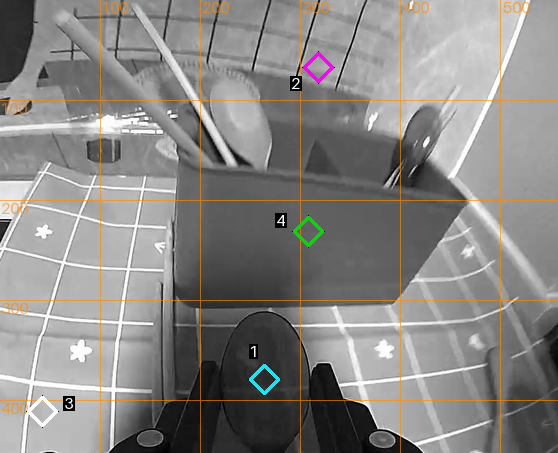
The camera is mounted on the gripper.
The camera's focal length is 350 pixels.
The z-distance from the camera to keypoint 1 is 109 millimeters.
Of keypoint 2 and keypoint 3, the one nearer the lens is keypoint 3.
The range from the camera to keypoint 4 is 197 millimeters.
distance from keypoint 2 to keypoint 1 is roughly 281 millimeters
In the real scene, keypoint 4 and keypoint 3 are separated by 178 millimeters, point to point.
